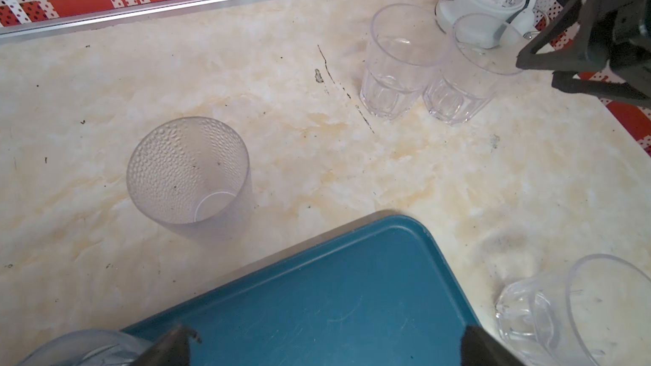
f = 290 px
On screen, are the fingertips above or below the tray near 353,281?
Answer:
below
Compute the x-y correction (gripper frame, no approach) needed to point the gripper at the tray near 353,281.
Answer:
right 2.8 cm, down 11.1 cm
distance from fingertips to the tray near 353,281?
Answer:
17.7 cm
